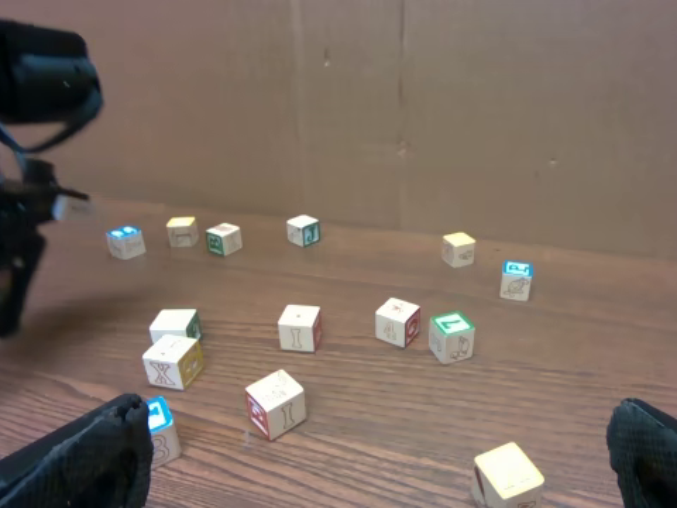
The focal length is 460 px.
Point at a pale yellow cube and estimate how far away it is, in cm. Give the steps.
Location: (505, 481)
Endpoints: (473, 474), (540, 474)
Span in the image = 540 - 473 = 67 px
Physical span ≈ 3.8 cm
Distance = focal length × physical span / span in the image = 460 × 3.8 / 67 = 26.1 cm
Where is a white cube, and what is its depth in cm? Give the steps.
Location: (277, 407)
Endpoints: (251, 418), (300, 387)
Span in the image = √((300 - 251)² + (418 - 387)²) = 58 px
Physical span ≈ 4.0 cm
Distance = focal length × physical span / span in the image = 460 × 4.0 / 58 = 31.7 cm
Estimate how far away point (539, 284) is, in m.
0.511
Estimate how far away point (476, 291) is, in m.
0.497
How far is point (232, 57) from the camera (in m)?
0.613
